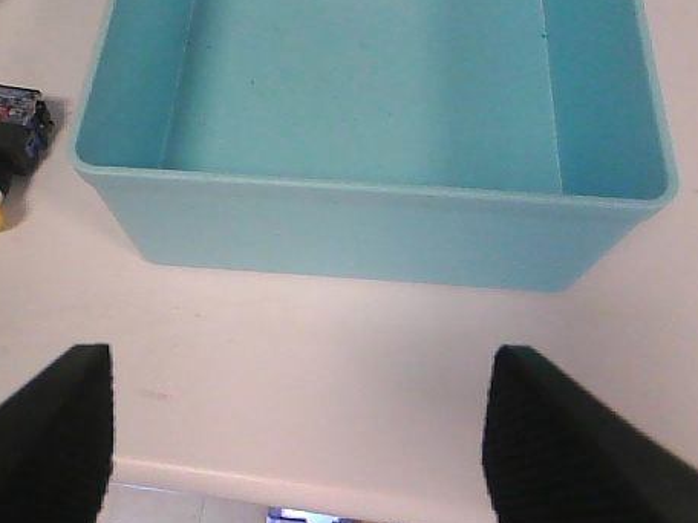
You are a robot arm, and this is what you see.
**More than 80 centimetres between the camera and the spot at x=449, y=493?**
no

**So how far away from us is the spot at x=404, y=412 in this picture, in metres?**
Depth: 0.360 metres.

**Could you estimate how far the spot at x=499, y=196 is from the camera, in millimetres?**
Somewhere near 290 millimetres.

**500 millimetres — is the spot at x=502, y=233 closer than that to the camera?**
yes

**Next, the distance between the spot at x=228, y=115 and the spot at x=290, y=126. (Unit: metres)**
Looks like 0.036 metres.

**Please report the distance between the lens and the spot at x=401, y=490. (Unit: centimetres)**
Estimated at 34.6 centimetres.

